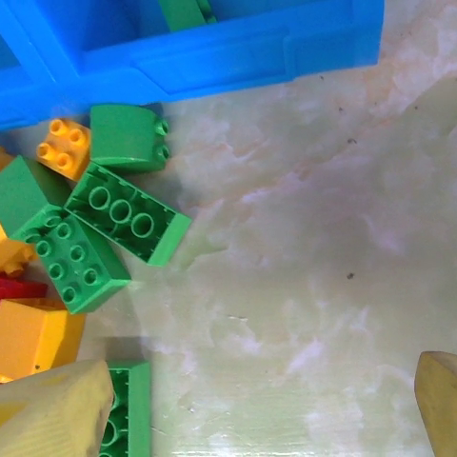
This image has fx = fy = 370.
How much is the width of the green brick at <28, 194>? Give it in cm.
Answer: 4.1 cm
How wide should I open the fingers to get around the green lego at <116, 208>? Give it in cm.
Answer: 3.1 cm
camera to the smooth-faced yellow block at <36, 335> distance pls
Give it in cm.
Answer: 18.9 cm
